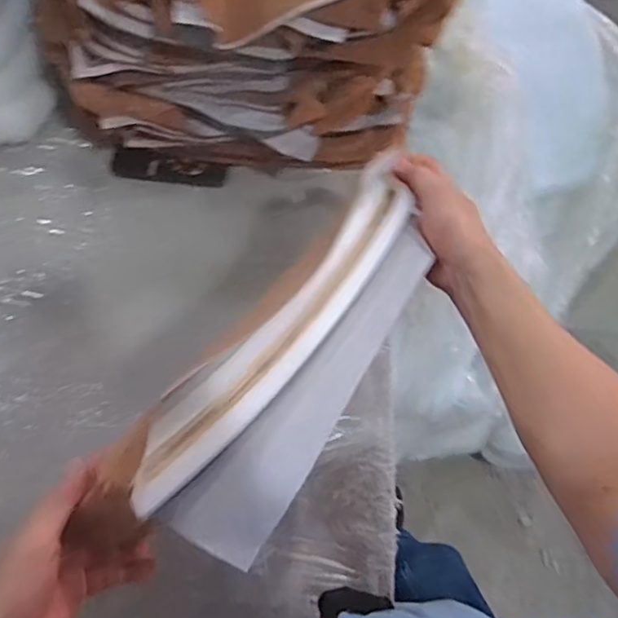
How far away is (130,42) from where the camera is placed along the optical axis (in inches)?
24.92

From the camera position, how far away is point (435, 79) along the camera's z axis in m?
1.05

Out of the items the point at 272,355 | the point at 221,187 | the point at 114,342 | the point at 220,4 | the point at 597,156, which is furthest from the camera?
the point at 597,156

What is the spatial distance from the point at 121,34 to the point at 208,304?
0.33 m

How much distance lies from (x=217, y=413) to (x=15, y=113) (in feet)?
1.97

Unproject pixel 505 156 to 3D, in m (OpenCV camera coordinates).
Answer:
(0.344, -0.268, 1.009)

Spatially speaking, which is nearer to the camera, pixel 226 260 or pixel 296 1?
pixel 296 1

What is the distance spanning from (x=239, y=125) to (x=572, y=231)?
81.5cm

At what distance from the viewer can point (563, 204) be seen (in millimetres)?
1144

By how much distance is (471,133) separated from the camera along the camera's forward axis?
3.365 ft

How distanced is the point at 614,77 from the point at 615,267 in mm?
563

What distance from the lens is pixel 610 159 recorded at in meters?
1.19

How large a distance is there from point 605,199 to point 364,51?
33.30 inches

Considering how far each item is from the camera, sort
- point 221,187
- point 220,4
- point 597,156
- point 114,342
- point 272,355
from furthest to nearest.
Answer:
1. point 597,156
2. point 221,187
3. point 114,342
4. point 220,4
5. point 272,355

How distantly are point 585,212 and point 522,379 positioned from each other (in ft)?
2.90

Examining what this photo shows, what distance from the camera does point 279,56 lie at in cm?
65.4

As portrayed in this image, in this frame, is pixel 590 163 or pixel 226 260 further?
pixel 590 163

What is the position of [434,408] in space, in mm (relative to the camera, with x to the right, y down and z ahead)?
(246, 195, 1136)

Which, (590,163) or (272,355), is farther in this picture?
(590,163)

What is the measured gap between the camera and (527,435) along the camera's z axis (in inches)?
18.23

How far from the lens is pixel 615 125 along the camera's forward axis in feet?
3.85

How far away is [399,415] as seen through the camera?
3.795ft

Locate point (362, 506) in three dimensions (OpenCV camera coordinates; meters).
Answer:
(0.061, 0.226, 0.662)
